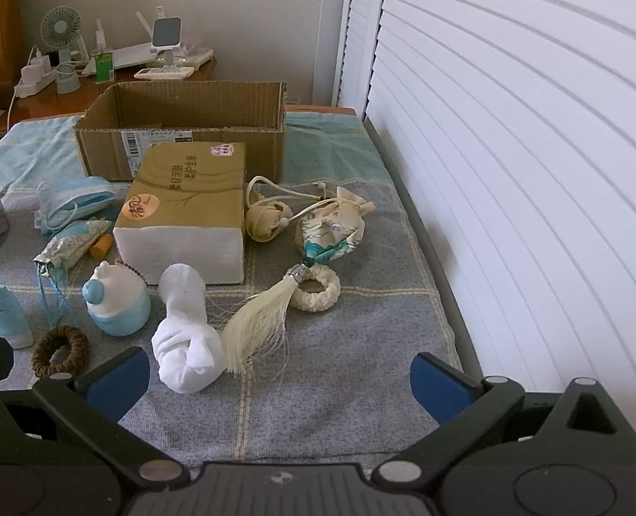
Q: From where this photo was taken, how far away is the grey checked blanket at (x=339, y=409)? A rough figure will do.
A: 10 in.
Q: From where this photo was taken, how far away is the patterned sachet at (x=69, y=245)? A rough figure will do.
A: 12 in.
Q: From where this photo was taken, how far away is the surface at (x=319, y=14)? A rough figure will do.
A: 37 in.
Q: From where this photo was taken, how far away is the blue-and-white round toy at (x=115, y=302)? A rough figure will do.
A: 9 in.
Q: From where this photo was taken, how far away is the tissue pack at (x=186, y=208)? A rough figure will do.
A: 11 in.
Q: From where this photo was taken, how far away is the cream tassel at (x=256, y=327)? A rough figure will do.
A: 11 in.
